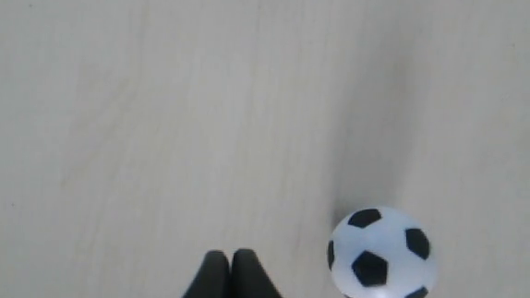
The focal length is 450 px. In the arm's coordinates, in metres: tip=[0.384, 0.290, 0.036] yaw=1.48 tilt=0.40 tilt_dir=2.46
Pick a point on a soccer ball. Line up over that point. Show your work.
Soccer ball: at (382, 268)
Spot straight below the gripper: (205, 250)
Gap right in the image ≈ 0.049 m
Gap up in the image ≈ 0.000 m
Image right, in the arm's axes = (cos(yaw), sin(yaw)) = (cos(1.48), sin(1.48)) = (0.091, 0.996)
Image up, in the arm's axes = (-sin(yaw), cos(yaw)) = (-0.996, 0.091)
Move = gap right * image right + gap up * image up = 0.049 * (0.091, 0.996) + 0.000 * (-0.996, 0.091) = (0.004, 0.049) m
Goal = tip + move = (0.384, 0.290) + (0.004, 0.049) = (0.388, 0.339) m
Distance to move = sqrt(0.004^2 + 0.049^2) = 0.049 m
Lined up before moving (within 0.02 m)? 0.049 >= 0.02, so no
